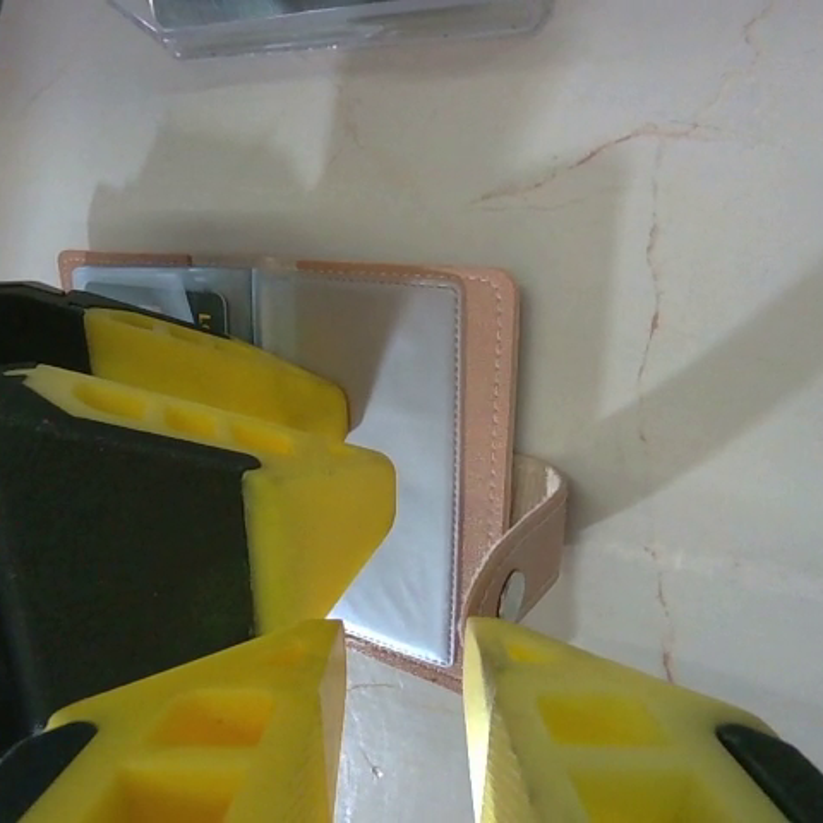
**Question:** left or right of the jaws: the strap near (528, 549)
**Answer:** right

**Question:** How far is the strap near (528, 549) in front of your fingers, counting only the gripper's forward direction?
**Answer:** roughly 1.3 inches

